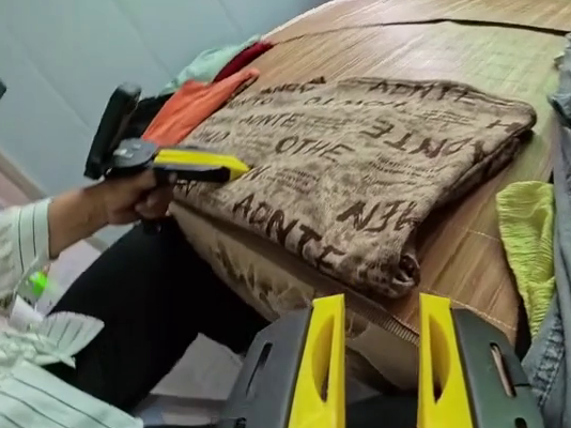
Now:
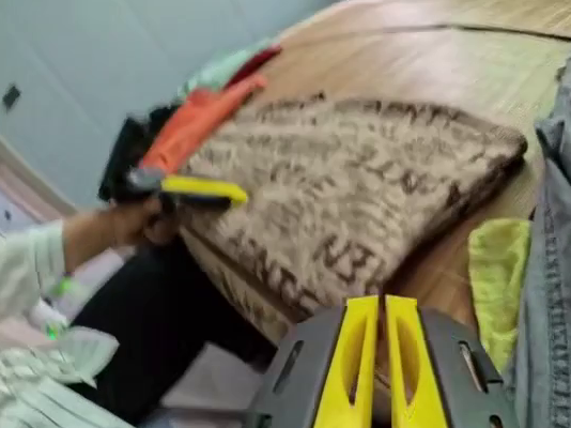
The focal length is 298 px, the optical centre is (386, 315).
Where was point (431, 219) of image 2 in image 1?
[461, 172]
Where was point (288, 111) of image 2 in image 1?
[288, 94]
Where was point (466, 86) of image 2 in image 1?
[468, 72]
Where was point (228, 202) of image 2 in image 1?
[228, 175]
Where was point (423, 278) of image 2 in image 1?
[452, 236]
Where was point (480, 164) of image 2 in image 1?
[498, 130]
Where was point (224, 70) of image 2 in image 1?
[213, 64]
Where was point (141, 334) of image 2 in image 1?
[129, 315]
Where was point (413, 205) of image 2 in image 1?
[439, 164]
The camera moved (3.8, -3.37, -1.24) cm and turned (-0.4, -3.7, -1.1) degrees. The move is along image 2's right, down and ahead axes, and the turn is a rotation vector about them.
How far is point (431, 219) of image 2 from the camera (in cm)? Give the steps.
Match in image 1: (461, 172)
Lens distortion: too large to triangulate
Estimated depth ~ 23.0 cm
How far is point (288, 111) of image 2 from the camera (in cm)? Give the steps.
Match in image 1: (288, 94)
Lens distortion: too large to triangulate
Estimated depth ~ 43.3 cm
